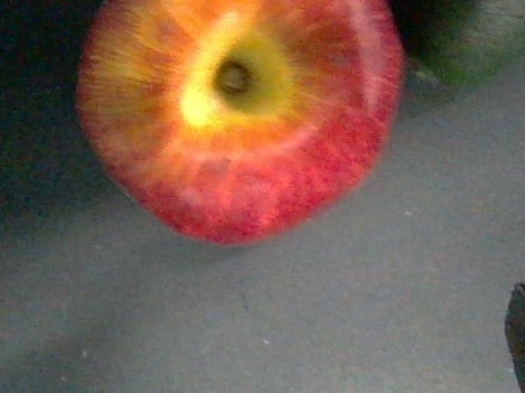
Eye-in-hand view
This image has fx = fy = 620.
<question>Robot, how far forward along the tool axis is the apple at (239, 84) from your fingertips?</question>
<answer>Something like 4.6 centimeters.</answer>
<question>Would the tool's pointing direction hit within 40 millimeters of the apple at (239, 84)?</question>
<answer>Yes.</answer>
